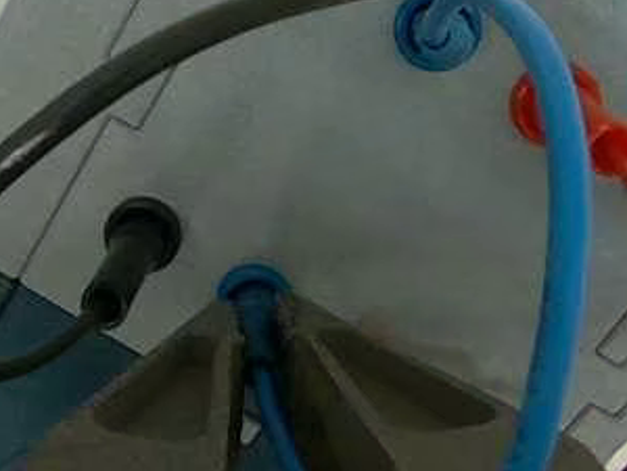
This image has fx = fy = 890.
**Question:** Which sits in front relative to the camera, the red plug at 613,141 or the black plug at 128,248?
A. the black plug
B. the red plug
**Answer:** B

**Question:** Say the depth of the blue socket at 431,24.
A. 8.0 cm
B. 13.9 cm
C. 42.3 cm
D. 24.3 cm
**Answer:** B

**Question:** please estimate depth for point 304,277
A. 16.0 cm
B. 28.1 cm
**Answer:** A

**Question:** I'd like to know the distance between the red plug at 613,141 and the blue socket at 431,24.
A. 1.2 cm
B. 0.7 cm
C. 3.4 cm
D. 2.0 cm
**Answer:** C

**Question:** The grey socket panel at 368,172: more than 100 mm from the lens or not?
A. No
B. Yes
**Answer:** B

